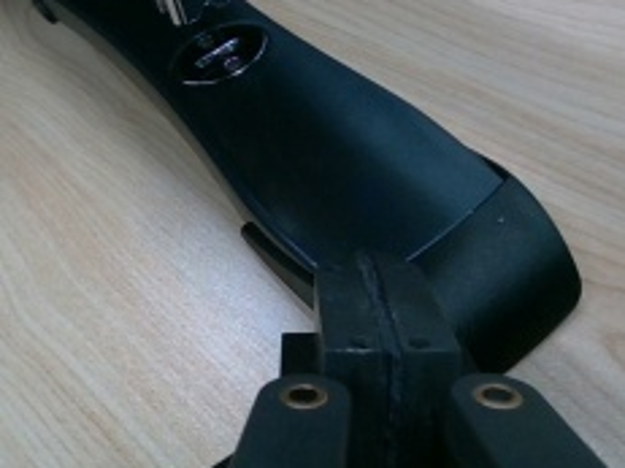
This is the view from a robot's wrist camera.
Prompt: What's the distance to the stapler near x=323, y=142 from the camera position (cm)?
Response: 13.7

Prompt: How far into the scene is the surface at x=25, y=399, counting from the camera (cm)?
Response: 12.6

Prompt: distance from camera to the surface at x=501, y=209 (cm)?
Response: 11.9

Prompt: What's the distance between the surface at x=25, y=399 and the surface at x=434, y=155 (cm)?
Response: 10.4

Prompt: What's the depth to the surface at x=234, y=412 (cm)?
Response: 11.7

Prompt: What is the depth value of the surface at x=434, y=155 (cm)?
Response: 12.9

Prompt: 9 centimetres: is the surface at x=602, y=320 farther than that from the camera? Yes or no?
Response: Yes.

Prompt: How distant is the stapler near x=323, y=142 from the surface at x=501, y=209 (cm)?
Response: 4.3

